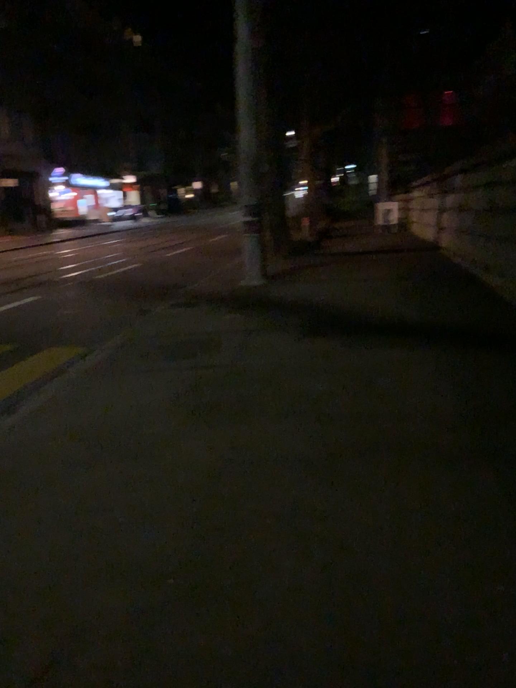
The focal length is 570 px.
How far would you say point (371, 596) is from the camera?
231 centimetres

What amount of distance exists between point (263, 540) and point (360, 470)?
0.88m

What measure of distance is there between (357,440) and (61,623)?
2.16 m

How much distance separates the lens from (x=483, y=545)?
2.60 m

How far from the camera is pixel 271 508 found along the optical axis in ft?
10.0

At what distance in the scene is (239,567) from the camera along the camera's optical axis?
8.43 ft

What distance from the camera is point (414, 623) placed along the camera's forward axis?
2.15m

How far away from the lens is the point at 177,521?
3006mm

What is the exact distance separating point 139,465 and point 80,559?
40.9 inches

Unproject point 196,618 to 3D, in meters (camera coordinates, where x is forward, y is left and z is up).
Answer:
(2.26, 0.24, -1.11)

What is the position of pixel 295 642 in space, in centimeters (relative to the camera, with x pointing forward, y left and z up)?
(209, -14, -112)

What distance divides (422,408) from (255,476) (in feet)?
5.07

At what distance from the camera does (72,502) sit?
332 centimetres

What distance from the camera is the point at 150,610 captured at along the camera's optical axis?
2.32 metres

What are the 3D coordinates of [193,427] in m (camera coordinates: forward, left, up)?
(4.31, 0.48, -0.68)

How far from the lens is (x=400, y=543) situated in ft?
8.70
